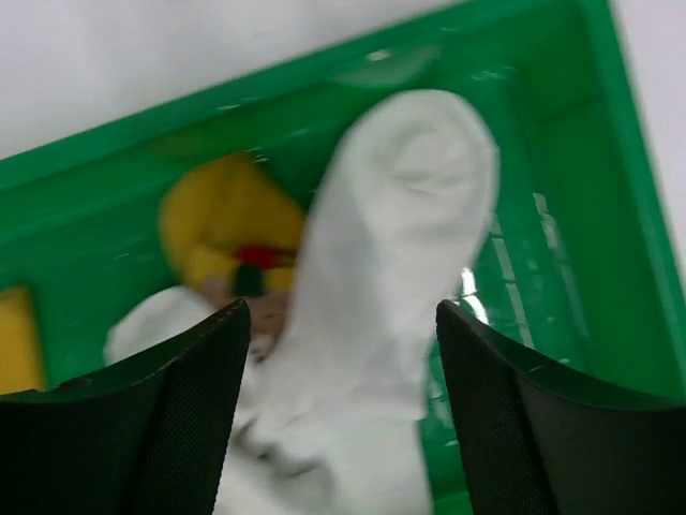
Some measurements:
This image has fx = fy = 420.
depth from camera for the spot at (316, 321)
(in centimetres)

about 19.9 cm

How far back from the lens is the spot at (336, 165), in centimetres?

about 20.6 cm

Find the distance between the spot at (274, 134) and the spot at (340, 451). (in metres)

about 0.156 m

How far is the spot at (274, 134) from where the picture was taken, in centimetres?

about 20.3 cm

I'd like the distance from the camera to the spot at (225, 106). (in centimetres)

about 15.5 cm

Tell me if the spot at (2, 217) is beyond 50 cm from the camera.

nope

